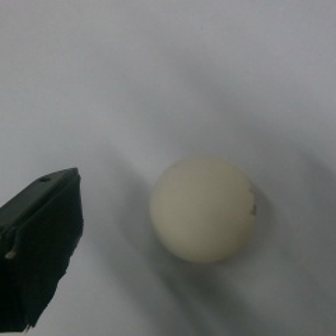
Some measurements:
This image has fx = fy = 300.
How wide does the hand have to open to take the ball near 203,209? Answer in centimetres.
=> 3.9 cm
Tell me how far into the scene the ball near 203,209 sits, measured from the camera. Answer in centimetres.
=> 10.4 cm
